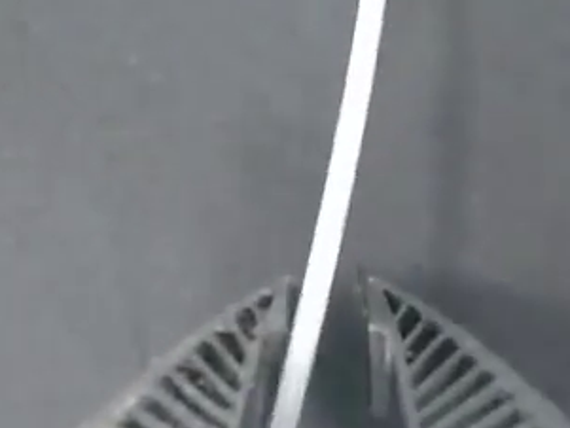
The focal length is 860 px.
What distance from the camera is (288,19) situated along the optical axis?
13.7cm

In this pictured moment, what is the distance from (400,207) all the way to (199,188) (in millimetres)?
31

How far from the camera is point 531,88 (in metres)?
0.13

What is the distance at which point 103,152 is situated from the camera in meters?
0.14

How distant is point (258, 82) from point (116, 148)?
0.081 ft

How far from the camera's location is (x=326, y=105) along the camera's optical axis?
13.4 centimetres

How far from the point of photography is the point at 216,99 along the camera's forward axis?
0.451 ft

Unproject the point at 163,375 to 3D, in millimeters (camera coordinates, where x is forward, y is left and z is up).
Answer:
(105, 14, -19)

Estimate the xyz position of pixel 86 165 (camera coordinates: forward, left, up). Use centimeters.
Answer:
(14.0, 3.1, 0.8)

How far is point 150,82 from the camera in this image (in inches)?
5.51

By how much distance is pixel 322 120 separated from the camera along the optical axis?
0.439 ft

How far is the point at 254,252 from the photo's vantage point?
0.13 m

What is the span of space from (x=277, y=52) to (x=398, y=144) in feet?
0.08

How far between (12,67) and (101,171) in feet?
0.08

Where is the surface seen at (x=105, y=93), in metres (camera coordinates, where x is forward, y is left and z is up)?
(0.141, 0.028, 0.019)

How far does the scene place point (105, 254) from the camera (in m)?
0.14

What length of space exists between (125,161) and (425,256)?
4.9cm
